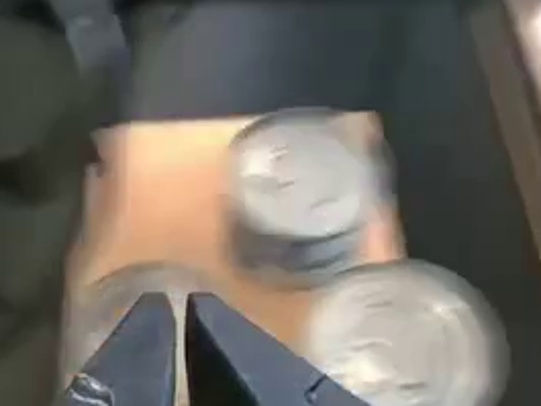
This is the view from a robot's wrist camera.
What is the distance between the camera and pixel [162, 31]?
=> 23.9 in.
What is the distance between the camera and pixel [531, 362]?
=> 17.9 in.
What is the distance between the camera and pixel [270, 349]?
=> 3.3 in.
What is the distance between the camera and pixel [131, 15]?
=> 24.3 in.
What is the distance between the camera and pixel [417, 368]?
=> 13.2 in.
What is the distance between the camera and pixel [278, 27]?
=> 24.3 in.
